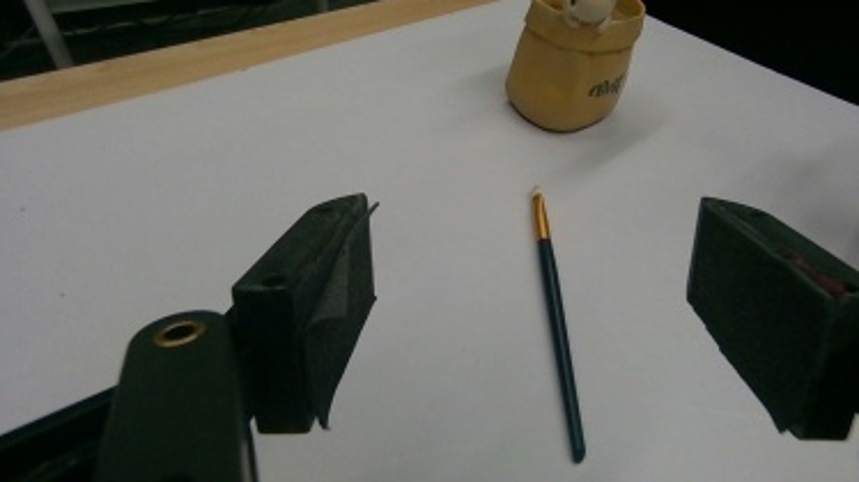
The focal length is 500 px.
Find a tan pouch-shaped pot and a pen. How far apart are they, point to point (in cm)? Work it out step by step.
Tan pouch-shaped pot: pixel (573, 60), depth ~ 31.1 cm
Pen: pixel (545, 246), depth ~ 25.8 cm
Offset in the image plane ~ 11.4 cm
Depth offset = 31.1 - 25.8 = 5.3 cm
Total distance = sqrt(offset in the image plane**2 + depth offset**2) = sqrt(11.4**2 + 5.3**2) = 12.6 cm
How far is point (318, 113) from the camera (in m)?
0.332
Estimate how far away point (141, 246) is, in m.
0.236
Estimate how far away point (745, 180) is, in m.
0.333
